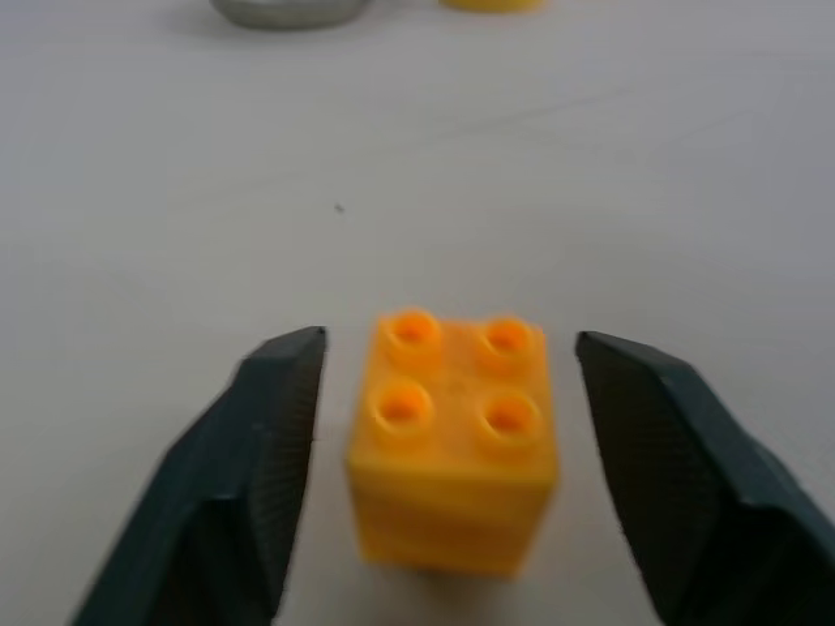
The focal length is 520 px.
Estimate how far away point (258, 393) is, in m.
0.071
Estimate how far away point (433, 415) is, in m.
0.087
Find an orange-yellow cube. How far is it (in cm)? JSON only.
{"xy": [453, 468], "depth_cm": 8.0}
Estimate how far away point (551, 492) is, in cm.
8.0
